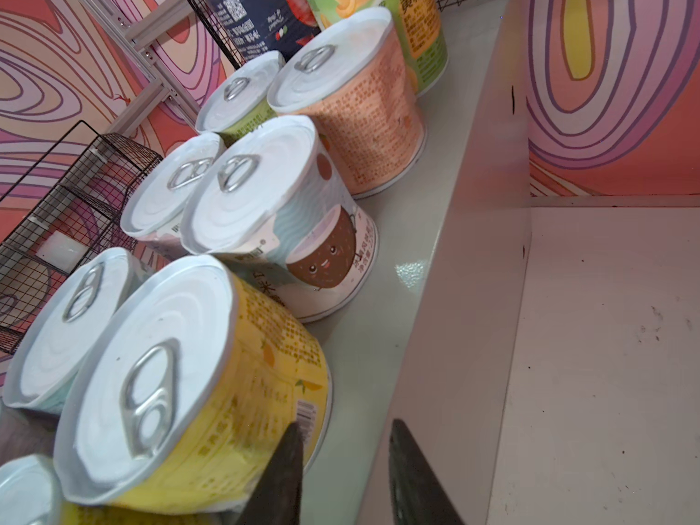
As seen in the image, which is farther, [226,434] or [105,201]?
[105,201]

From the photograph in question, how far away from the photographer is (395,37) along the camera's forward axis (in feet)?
0.51

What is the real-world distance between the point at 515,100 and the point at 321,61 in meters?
0.20

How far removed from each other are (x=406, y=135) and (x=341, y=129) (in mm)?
39

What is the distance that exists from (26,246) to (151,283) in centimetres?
63.1

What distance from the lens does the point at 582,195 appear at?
52.1 cm

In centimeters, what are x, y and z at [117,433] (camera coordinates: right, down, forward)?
(-6.9, 4.7, 9.0)

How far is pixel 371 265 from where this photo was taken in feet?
0.52

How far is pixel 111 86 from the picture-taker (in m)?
0.62

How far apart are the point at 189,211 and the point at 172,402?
9.1 centimetres

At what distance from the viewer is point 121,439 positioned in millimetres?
87

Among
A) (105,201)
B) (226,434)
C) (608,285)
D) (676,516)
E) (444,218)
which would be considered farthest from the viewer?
(105,201)

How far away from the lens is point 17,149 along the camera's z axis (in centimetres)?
51.8

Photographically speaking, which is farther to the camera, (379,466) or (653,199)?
(653,199)

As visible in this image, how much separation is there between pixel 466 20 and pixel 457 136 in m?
0.12

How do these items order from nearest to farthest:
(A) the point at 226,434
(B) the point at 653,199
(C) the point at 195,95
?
(A) the point at 226,434 → (B) the point at 653,199 → (C) the point at 195,95

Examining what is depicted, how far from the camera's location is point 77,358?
4.95 inches

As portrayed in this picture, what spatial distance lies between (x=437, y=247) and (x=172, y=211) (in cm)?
13.6

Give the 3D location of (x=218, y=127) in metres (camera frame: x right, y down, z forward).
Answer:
(-0.083, -0.080, 0.193)

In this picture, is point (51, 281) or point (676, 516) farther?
point (51, 281)

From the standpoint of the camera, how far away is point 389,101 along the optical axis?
0.16m

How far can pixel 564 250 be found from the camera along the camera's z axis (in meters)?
0.47

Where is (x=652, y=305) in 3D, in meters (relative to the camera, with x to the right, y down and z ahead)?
(0.370, 0.049, 0.392)
